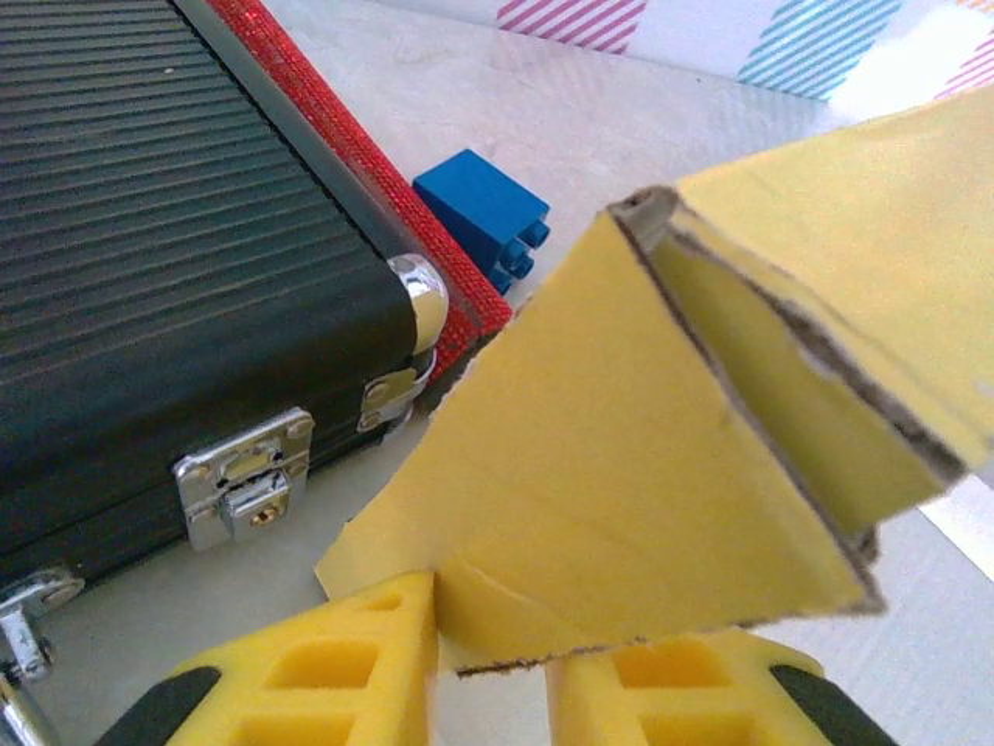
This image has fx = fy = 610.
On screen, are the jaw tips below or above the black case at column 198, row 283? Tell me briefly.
The jaw tips appear below the black case at column 198, row 283 in the photo.

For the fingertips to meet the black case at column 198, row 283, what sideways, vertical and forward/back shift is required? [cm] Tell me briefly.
About 5.3cm left, 3.9cm up and 3.8cm forward.

